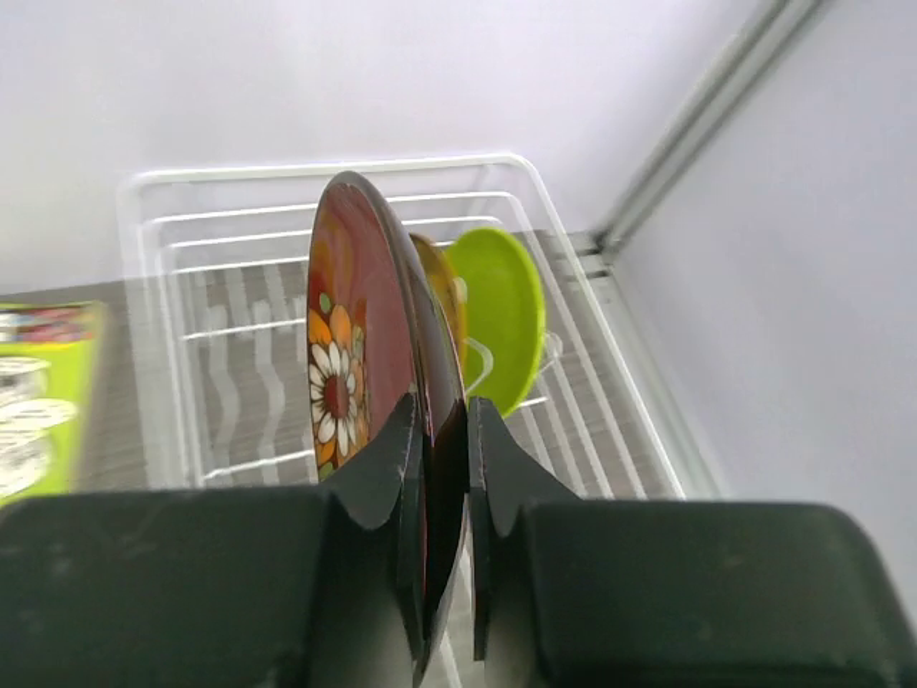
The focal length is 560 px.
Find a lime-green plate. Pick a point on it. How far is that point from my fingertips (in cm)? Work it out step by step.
Where the fingertips would meet: at (450, 411), depth ~ 14.9 cm
Lime-green plate: at (495, 265), depth ~ 41.5 cm
Forward = object depth - fingertip depth = 41.5 - 14.9 = 26.6 cm
Right of the fingertips ~ 2.8 cm
Down from the fingertips ~ -7.5 cm
Straight-line distance = sqrt(forward**2 + right**2 + down**2) = sqrt(26.6**2 + 2.8**2 + (-7.5)**2) = 27.8 cm
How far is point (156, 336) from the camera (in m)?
0.439
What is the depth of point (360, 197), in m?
0.163
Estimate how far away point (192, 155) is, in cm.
37.4
